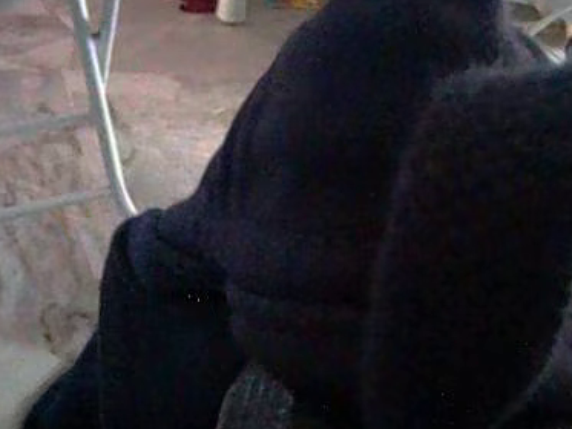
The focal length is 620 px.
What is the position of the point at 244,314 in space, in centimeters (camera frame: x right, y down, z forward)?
(-0.4, 1.1, 6.8)

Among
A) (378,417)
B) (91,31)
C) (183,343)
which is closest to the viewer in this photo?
(378,417)

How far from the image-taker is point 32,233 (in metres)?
1.066

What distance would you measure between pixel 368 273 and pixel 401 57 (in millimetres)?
24

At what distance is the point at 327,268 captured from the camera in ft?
0.204

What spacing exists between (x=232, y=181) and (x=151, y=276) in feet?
0.093

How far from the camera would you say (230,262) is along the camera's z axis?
0.240ft

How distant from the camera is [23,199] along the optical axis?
112.1 cm

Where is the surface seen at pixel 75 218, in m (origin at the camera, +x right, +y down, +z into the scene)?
(-0.365, 0.007, 1.103)

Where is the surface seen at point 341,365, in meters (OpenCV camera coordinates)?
(0.006, 0.015, 0.061)

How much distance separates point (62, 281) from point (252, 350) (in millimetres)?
1003

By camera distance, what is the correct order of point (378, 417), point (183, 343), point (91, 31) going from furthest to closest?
point (91, 31)
point (183, 343)
point (378, 417)

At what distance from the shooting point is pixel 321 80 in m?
0.069

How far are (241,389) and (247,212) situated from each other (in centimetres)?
2.0

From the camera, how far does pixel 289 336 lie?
0.208 feet

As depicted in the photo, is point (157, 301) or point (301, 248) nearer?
point (301, 248)

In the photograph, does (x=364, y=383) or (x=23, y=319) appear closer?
(x=364, y=383)

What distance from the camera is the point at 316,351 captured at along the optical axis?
0.203ft

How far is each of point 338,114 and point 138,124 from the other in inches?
51.58

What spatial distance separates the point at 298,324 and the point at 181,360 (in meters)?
0.039

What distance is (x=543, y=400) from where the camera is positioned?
0.197 feet

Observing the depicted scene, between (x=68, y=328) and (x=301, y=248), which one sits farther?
(x=68, y=328)

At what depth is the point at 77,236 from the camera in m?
1.072
